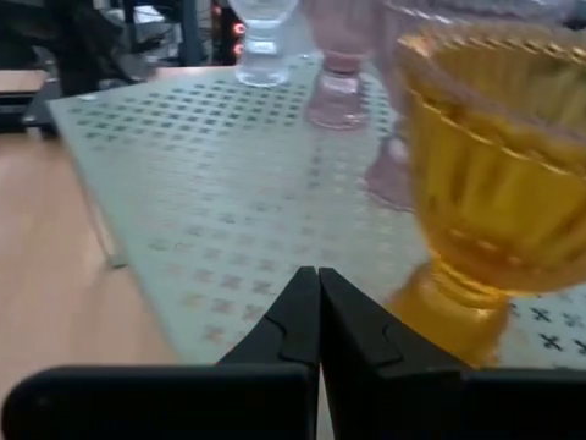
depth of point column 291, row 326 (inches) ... 2.8
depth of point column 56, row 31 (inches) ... 15.5
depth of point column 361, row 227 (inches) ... 6.9
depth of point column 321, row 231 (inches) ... 6.7
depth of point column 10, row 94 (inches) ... 18.7
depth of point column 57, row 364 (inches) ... 9.9
